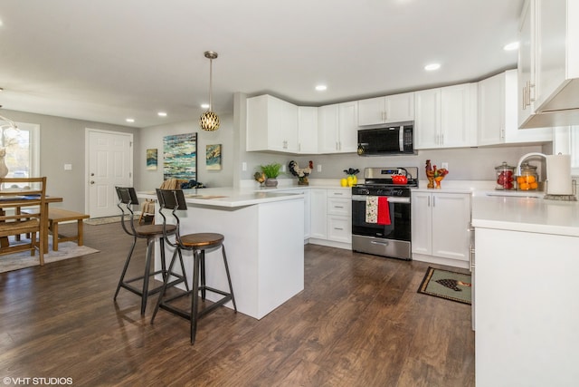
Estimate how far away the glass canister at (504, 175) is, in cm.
324.4
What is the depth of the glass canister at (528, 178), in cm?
300.8
